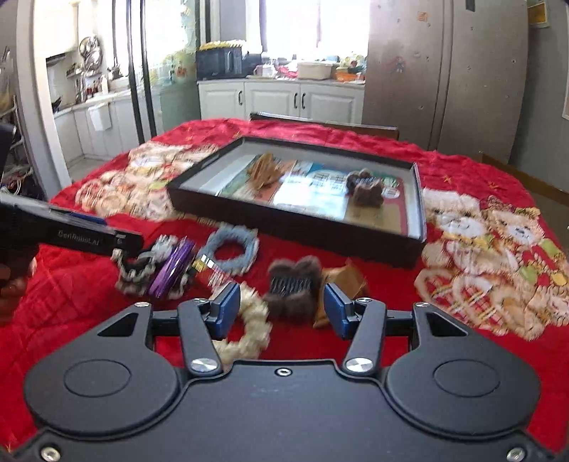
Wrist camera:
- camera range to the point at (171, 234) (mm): 305
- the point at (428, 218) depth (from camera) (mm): 332
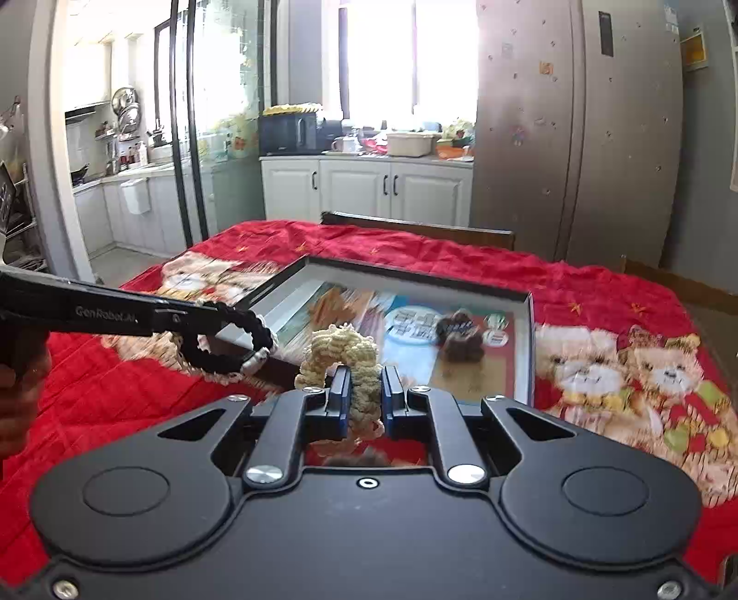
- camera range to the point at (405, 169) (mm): 1749
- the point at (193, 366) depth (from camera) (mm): 203
